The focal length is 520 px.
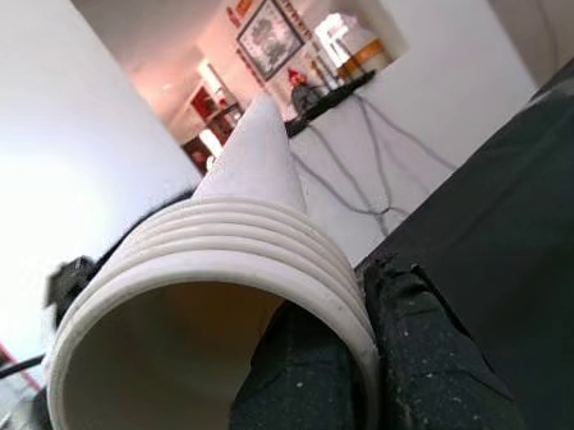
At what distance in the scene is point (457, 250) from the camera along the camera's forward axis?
545 millimetres

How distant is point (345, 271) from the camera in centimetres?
8.3

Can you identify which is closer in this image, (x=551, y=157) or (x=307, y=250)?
(x=307, y=250)

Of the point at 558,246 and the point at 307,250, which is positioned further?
the point at 558,246

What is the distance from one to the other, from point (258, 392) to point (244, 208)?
31mm

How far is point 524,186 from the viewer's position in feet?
1.92

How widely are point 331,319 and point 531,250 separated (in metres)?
0.42

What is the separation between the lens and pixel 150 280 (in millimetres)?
68

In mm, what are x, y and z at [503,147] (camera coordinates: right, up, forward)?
(339, 105, 800)

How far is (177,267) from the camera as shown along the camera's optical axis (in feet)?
0.22

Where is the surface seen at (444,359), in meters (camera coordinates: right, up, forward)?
(0.020, -0.018, 0.064)

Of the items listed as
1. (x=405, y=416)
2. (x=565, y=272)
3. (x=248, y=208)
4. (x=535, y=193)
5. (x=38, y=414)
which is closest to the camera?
(x=405, y=416)

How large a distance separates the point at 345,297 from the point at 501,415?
0.98 inches

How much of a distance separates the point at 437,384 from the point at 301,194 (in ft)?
0.26

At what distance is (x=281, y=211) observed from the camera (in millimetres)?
86

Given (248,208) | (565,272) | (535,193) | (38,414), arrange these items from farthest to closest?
(535,193)
(565,272)
(38,414)
(248,208)

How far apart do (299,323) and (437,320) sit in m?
0.02

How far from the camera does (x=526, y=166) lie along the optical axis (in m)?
0.65

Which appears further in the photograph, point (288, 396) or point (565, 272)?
point (565, 272)

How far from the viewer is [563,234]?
0.43 metres

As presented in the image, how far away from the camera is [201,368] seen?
0.12 metres

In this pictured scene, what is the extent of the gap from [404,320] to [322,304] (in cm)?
1.2

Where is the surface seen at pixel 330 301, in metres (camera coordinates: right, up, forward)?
(0.006, -0.012, 0.069)
